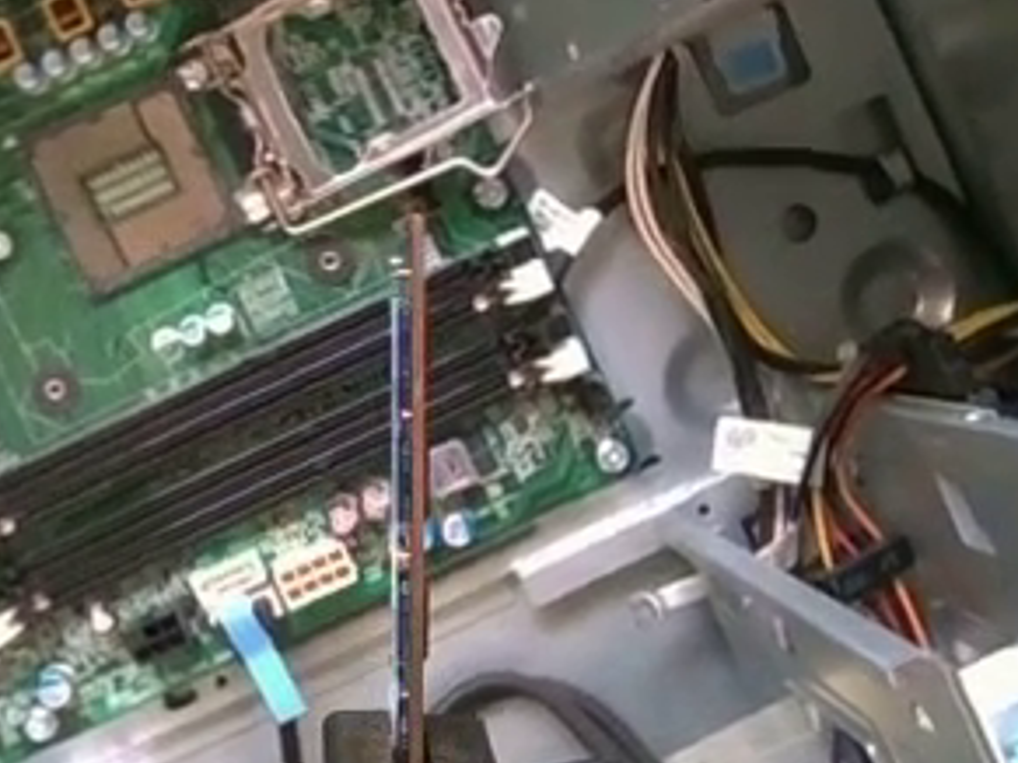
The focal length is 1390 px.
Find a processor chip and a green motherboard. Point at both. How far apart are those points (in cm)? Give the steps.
Processor chip: pixel (124, 173), depth: about 34.0 cm
Green motherboard: pixel (8, 404), depth: about 34.3 cm
Difference across the image: about 6.4 cm
Depth difference = 34.3 - 34.0 = 0.3 cm
Total distance = sqrt(difference across the image^2 + depth difference^2) = sqrt(6.4^2 + 0.3^2) = 6.4 cm
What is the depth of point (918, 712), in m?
0.232
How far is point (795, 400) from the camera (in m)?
0.351
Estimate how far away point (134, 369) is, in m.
0.343
